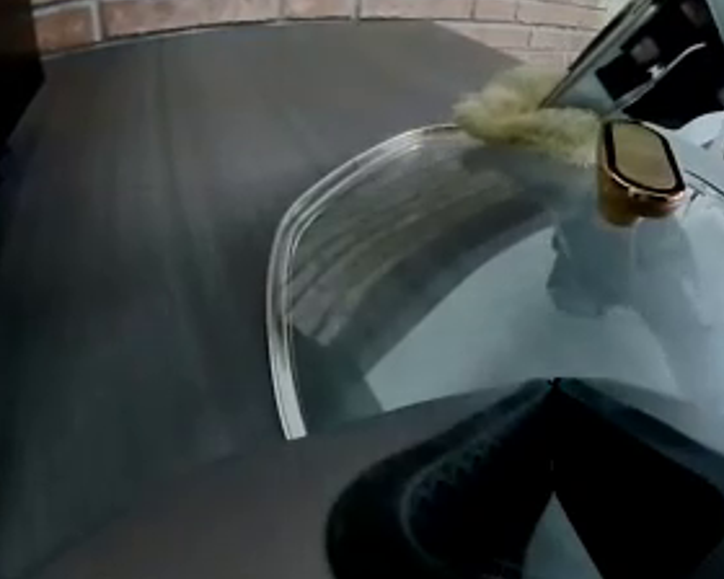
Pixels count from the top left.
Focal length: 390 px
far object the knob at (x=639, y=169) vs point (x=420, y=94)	point (x=420, y=94)
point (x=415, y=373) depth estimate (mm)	151
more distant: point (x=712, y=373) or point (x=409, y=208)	point (x=409, y=208)
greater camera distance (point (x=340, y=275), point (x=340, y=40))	point (x=340, y=40)
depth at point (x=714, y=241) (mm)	170
